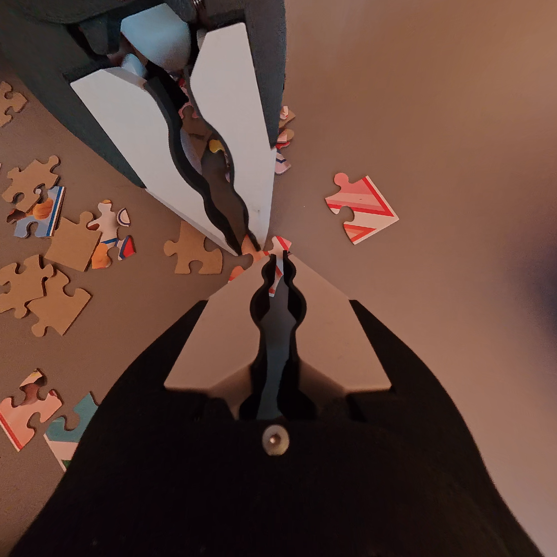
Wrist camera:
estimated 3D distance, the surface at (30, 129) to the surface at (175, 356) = 27.1 centimetres
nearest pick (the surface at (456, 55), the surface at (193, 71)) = the surface at (193, 71)
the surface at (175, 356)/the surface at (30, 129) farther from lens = the surface at (30, 129)
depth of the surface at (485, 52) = 16.7 centimetres
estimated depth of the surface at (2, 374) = 16.3 centimetres
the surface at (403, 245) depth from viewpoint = 14.9 centimetres
